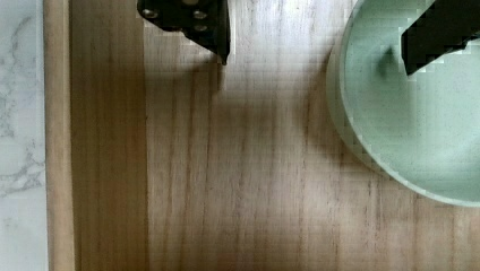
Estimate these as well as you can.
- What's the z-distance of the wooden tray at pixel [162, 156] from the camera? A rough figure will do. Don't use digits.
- Twenty centimetres.
